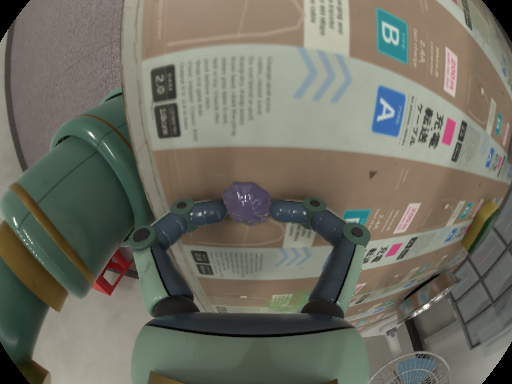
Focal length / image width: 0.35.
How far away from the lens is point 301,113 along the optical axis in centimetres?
6.1

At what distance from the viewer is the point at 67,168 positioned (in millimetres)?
112

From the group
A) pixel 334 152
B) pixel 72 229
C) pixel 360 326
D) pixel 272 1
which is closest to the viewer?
pixel 272 1

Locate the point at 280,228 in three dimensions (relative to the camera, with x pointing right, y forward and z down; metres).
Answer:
(0.013, 0.093, 0.019)

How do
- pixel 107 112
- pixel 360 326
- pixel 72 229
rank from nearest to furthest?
pixel 72 229, pixel 107 112, pixel 360 326

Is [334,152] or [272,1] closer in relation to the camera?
[272,1]

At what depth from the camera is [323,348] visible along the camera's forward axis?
0.069ft

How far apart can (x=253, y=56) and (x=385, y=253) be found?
0.158m

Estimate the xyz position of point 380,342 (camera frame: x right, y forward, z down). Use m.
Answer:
(0.692, 0.563, 0.837)

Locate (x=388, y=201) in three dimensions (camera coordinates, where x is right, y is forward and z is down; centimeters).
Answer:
(7.7, 8.4, 0.6)

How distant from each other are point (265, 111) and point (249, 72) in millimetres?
16

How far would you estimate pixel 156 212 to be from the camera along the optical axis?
0.088 m

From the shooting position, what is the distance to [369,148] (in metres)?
0.068

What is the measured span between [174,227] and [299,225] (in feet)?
0.203

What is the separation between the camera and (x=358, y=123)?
0.062 meters

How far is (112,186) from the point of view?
164 millimetres

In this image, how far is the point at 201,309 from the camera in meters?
1.276

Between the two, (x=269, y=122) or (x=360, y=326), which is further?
(x=360, y=326)

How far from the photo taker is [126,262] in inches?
49.64

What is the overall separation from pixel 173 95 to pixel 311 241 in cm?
10.2

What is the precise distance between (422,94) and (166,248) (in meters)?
0.135

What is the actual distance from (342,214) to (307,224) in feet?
0.094

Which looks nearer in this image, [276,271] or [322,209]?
[322,209]
